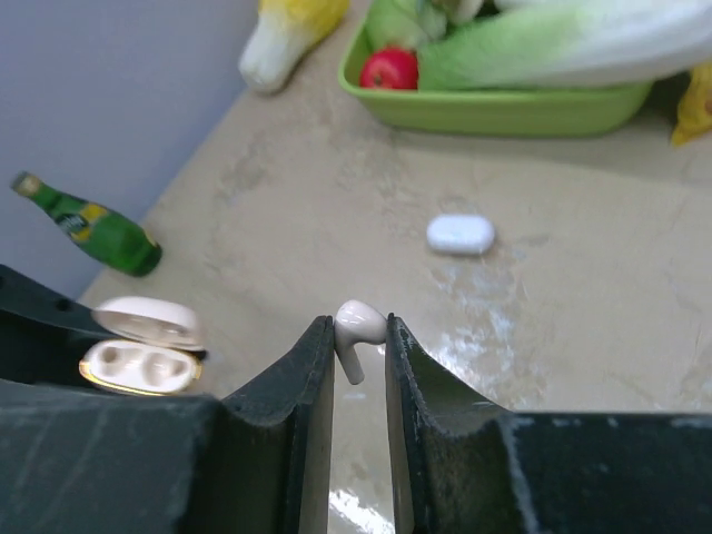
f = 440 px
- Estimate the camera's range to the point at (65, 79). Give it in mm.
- It's roughly 581 mm from the lens.
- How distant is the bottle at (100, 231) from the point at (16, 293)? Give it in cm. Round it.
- Just about 36 cm.
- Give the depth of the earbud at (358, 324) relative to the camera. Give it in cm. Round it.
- It's about 14 cm away.
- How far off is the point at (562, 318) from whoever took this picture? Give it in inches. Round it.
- Looks like 15 in.
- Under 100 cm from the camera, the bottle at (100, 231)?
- yes
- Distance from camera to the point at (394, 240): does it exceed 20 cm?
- yes
